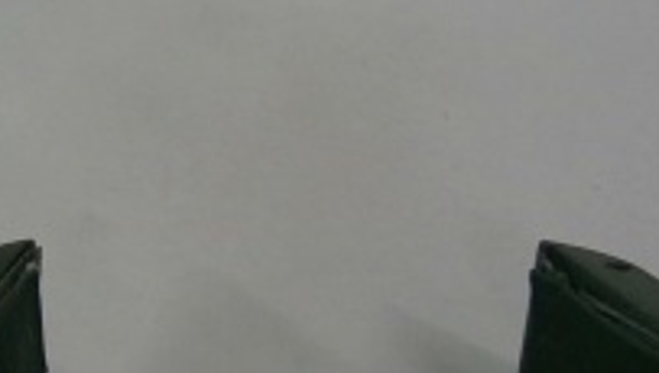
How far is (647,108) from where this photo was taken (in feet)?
0.501

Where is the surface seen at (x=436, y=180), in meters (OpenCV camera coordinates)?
(0.020, -0.001, 0.142)

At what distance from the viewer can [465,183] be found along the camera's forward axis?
0.142 meters

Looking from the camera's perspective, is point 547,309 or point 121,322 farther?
point 121,322

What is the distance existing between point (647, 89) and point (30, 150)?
127mm

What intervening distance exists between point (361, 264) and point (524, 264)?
0.029 meters

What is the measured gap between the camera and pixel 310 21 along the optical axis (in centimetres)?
16.2

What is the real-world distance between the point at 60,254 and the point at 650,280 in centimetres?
9.8

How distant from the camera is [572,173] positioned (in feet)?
0.473

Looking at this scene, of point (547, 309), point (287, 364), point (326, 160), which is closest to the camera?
point (547, 309)

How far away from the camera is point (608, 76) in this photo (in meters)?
0.157

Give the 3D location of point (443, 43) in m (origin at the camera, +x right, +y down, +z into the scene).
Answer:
(0.023, -0.030, 0.160)

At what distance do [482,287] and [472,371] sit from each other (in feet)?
0.052

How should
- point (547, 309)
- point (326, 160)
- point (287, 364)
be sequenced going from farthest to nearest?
point (326, 160)
point (287, 364)
point (547, 309)

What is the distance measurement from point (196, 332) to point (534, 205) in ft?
0.222

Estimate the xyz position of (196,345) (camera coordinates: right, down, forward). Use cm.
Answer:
(-2.4, 2.8, 12.2)

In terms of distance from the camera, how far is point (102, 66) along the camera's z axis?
0.153 m

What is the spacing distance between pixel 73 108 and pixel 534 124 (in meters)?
0.095

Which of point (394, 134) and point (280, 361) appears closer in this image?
point (280, 361)

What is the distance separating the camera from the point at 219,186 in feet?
0.455

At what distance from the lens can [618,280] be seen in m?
0.085

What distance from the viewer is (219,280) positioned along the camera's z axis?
5.05 inches

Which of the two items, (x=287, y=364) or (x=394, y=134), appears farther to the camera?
(x=394, y=134)
